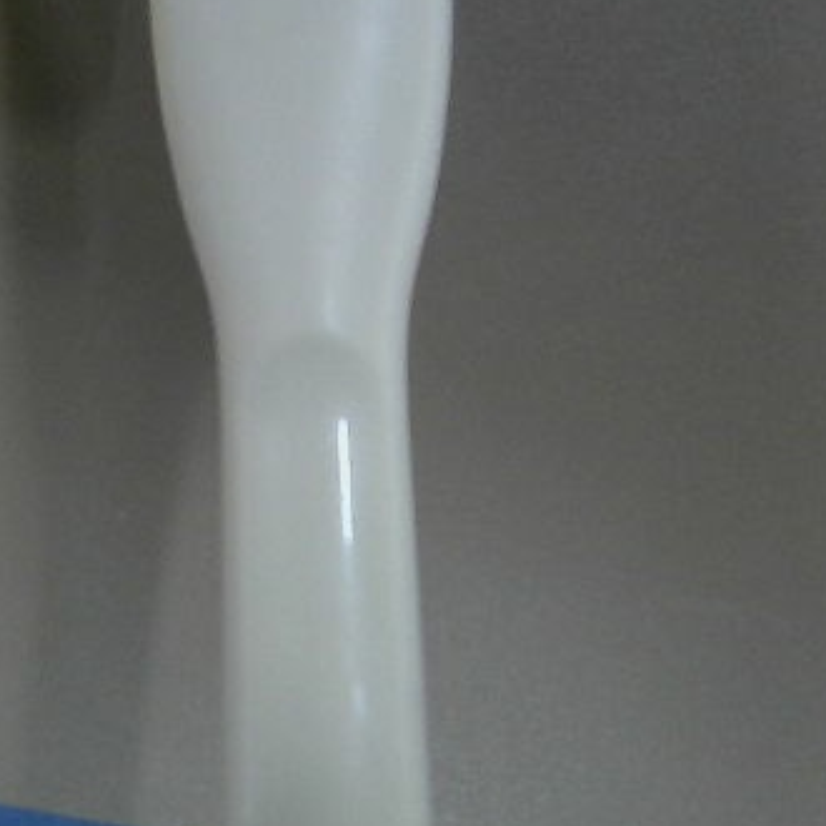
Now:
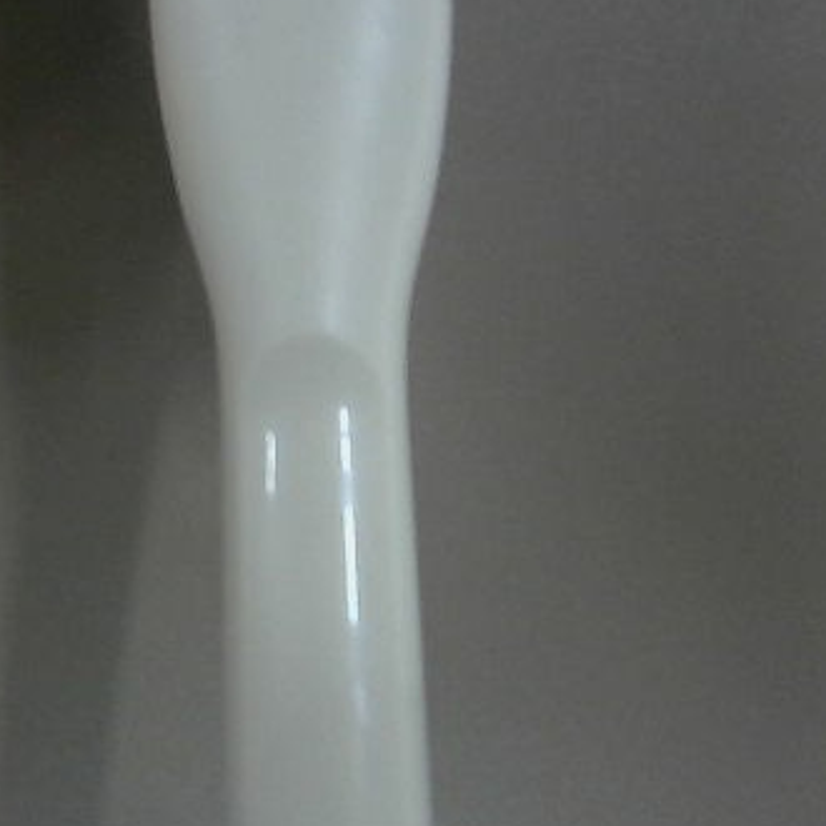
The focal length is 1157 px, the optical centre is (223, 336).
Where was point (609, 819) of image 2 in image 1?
[746, 309]
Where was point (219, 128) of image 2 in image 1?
moved
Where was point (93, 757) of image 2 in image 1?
[153, 213]
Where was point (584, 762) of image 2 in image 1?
[718, 235]
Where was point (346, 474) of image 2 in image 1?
moved
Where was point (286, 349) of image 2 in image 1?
moved
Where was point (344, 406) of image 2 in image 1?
moved
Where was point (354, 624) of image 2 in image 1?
moved
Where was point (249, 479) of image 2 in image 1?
moved
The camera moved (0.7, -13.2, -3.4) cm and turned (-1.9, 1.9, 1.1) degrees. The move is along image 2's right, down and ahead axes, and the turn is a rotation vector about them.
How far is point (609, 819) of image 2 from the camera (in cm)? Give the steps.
Match in image 1: (746, 309)
Lens distortion: small
Corrected for the turn = (746, 309) rotated by (1.9, -1.9, -1.1) degrees = (700, 262)
Parallax in y = 262 - 819 = -557 px
Pixels from centre = 262 - 336 = -74 px
Depth = (focal length × move down - pixels from centre × move ahead) / parallax = (1157 × (-13.2) - (-74) × (-3.4)) / (-557) = (-15272.4 - 251.6) / (-557) = -15524 / (-557) = 27.9 cm
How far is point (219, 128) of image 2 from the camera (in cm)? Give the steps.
Match in image 1: it moved, so can't triangulate
Depth ≈ 13.2 cm
